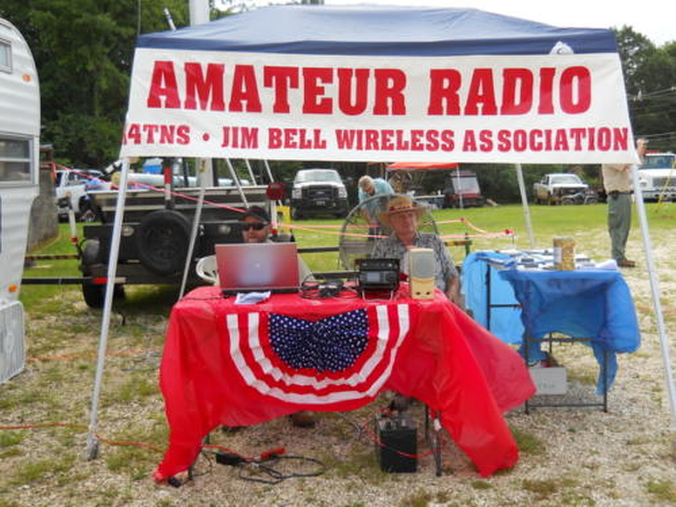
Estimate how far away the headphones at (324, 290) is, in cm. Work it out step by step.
Edges: (299, 290), (343, 288)
Actual size ≈ 21.3 cm
Size in pixels = √((343 - 299)² + (290 - 288)²) = 44 px
Focal length ≈ 720 px
Depth = focal length · actual size / size in pixels = 720 · 21.3 / 44 = 348.5 cm
